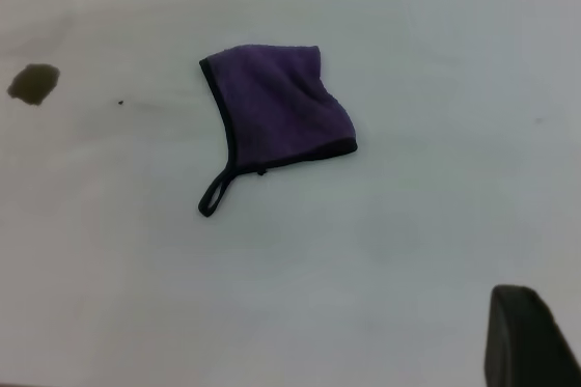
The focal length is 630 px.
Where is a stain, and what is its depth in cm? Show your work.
Pixel: (35, 81)
Edges: (20, 99), (49, 65)
Apparent span = √((49 - 20)² + (99 - 65)²) = 45 px
True span ≈ 4.1 cm
Distance from the camera = focal length · true span / apparent span = 630 · 4.1 / 45 = 57.4 cm
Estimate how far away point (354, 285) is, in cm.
48.4
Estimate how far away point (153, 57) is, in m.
0.592
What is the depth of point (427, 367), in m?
0.455
